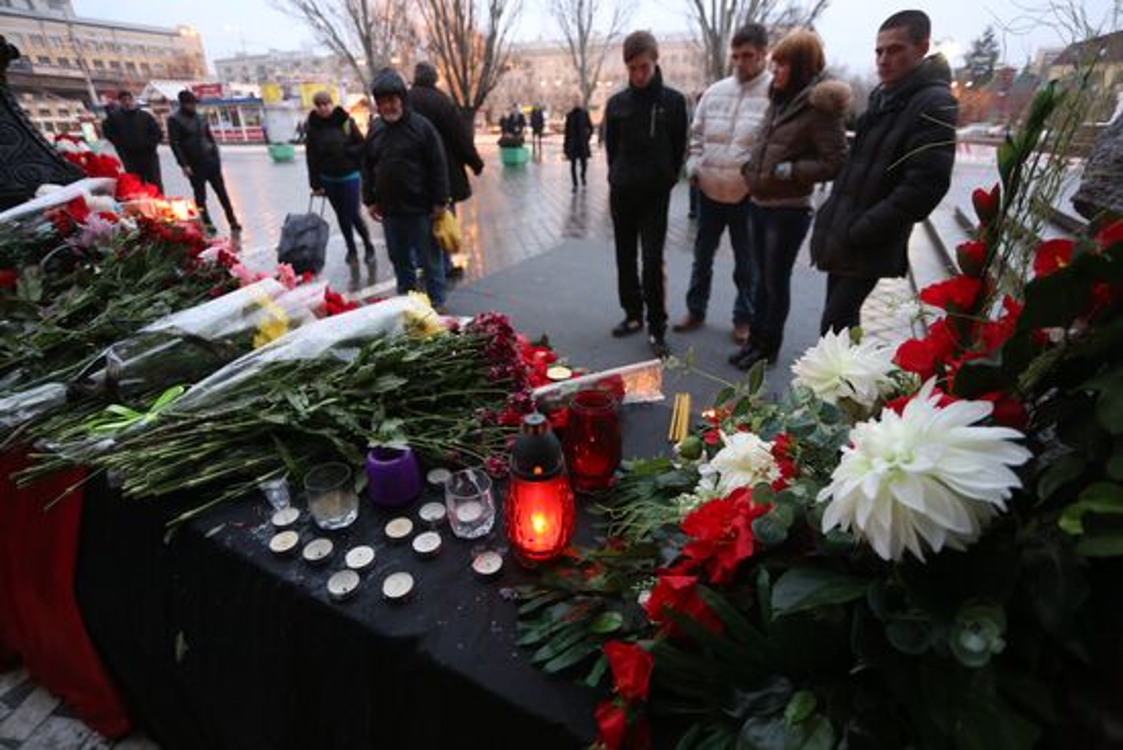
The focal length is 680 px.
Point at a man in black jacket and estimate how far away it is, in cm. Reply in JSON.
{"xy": [644, 182], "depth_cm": 372.3}
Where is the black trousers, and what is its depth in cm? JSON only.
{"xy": [642, 244], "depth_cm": 389.1}
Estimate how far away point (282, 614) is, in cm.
145.3
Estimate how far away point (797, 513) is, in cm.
110.8
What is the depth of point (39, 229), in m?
2.66
